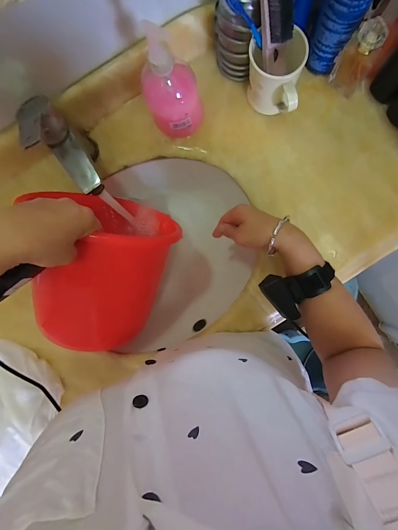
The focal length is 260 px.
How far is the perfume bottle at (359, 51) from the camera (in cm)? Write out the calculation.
Opposite edges: (381, 17), (337, 88)
True span ≈ 12.9 cm
Apparent span = sqrt((381 - 337)^2 + (88 - 17)^2) = 84 px
Depth = focal length * true span / apparent span = 260 * 12.9 / 84 = 39.9 cm
